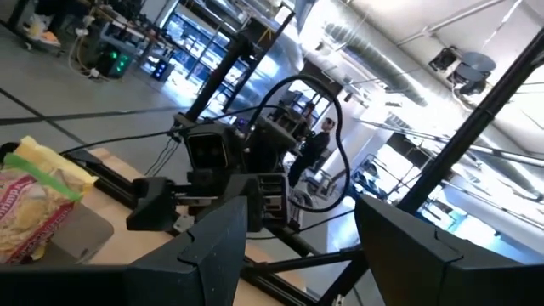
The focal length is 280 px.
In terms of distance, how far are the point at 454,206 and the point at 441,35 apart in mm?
2857

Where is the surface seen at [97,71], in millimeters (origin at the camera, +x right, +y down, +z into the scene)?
(-2599, -1234, 4005)

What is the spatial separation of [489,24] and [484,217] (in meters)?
3.095

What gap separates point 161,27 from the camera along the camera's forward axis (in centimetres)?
482.2

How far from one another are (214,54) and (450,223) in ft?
16.494

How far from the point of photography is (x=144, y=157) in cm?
287.0

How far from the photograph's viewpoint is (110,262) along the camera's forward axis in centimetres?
48.9

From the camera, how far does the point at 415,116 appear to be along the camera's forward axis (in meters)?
4.734

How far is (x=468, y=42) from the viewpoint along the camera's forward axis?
328.8 centimetres

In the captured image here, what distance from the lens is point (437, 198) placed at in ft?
15.550

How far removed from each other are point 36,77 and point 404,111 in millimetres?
5132

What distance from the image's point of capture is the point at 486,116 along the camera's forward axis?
622 millimetres

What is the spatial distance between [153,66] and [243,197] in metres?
5.680

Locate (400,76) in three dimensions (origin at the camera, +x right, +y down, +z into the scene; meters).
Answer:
(1.925, -1.212, 4.162)

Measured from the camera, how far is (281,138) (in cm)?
36.1

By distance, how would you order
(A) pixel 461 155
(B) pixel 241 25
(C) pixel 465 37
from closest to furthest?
(A) pixel 461 155 < (C) pixel 465 37 < (B) pixel 241 25

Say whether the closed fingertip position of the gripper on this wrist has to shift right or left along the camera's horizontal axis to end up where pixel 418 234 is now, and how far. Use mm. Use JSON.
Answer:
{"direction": "right", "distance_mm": 27}

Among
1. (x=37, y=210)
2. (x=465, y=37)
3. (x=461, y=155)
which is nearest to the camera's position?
(x=37, y=210)

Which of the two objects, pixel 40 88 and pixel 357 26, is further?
pixel 357 26

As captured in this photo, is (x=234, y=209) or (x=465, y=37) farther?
(x=465, y=37)

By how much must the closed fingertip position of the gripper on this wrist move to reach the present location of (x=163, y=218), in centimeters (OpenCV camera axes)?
(-12.2, 4.4, 16.9)

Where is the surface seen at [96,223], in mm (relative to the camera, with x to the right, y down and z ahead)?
(-289, 109, 443)

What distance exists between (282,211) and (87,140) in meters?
2.744

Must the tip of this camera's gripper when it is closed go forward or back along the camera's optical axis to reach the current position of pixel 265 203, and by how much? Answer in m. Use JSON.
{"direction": "forward", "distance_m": 0.180}

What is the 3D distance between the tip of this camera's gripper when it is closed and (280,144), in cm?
25.5

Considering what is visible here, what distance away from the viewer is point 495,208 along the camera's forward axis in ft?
14.551

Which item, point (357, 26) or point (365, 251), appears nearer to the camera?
point (365, 251)
